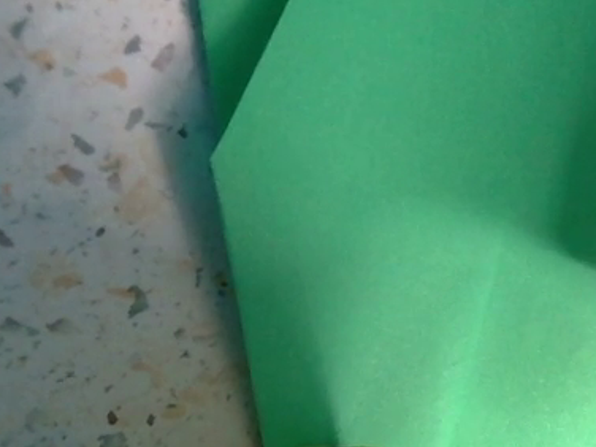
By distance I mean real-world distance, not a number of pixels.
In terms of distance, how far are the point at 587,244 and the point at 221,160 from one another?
0.071 metres

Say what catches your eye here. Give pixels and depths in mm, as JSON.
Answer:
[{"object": "green paper", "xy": [487, 154], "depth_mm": 91}]

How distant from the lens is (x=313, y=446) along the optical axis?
86mm

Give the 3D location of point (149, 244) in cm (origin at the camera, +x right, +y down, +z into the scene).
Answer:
(-1.6, 0.2, 6.9)

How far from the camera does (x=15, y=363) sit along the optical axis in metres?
0.064

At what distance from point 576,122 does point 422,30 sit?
0.035 meters

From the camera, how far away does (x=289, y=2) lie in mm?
70

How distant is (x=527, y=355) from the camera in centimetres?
10.6

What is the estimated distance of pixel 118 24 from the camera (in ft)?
0.204

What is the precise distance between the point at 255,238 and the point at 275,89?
0.058 ft

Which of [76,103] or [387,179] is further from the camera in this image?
[387,179]

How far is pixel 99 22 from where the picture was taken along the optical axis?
0.061 m

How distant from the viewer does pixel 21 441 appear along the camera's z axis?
67 millimetres

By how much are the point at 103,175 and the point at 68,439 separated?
0.030 metres

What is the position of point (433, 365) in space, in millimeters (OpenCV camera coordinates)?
(21, 22, 96)

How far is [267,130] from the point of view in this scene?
2.85 inches

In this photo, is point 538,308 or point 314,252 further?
point 538,308

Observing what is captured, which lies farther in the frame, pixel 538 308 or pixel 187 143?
pixel 538 308
